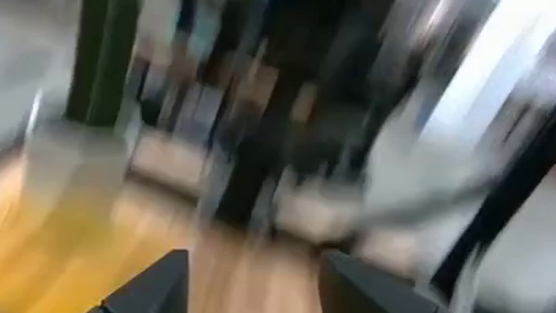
> Which is closest to the camera between the surface at (60, 300) and the surface at (508, 222)? Reply in plain English.
Going with the surface at (60, 300).
> how far between the surface at (276, 163) and the surface at (60, 300)
Reply in plain English.
36 centimeters or so.
> Which sits further from the lens, the surface at (273, 223) or the surface at (247, 295)? Reply in plain English.
The surface at (273, 223) is the farther one.
> From this vantage point, how far off is the surface at (276, 163)? Reply in plain English.
67 centimeters or so.
> Would you say the surface at (480, 200) lies more than 100 centimeters from where the camera is?
No
